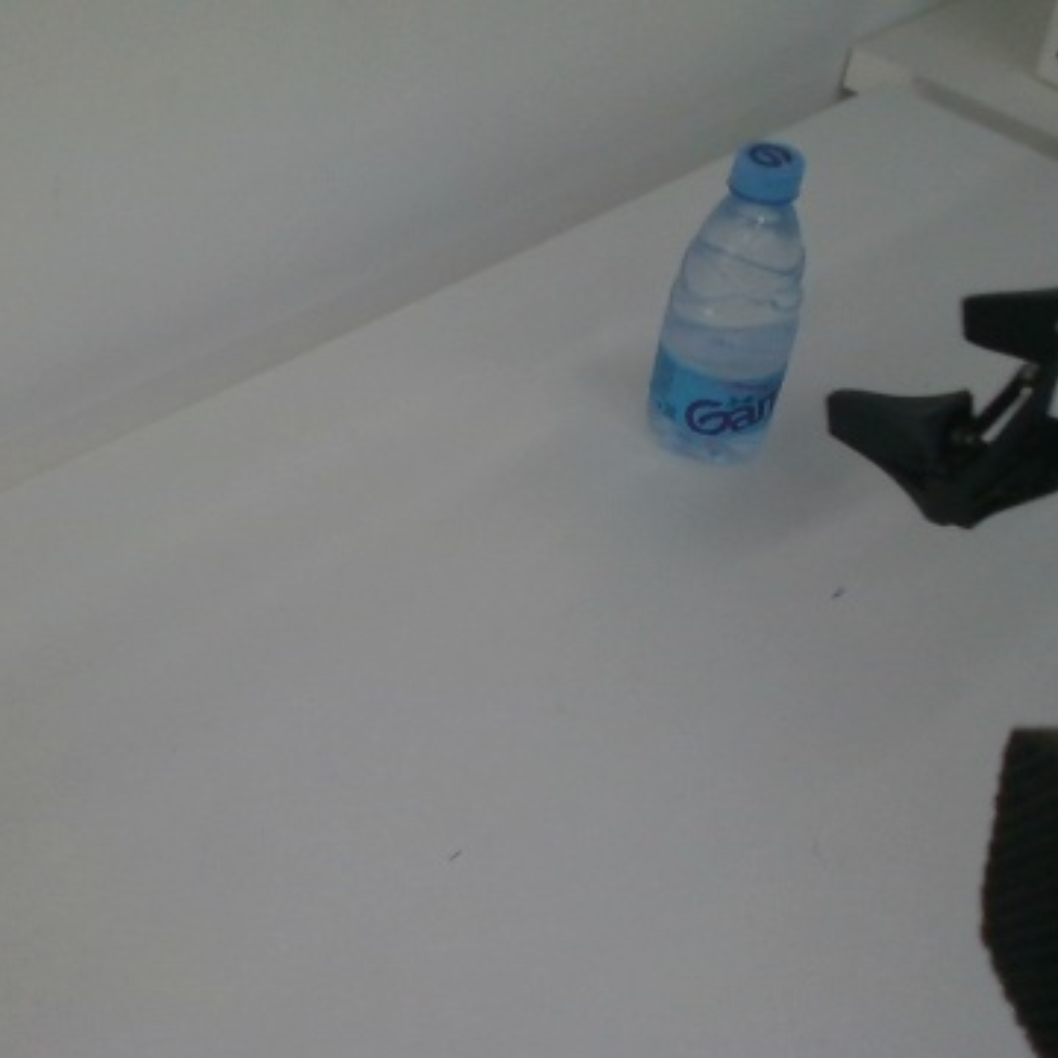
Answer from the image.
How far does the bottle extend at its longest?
0.154 m.

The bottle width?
0.060 m.

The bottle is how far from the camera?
0.626 m.

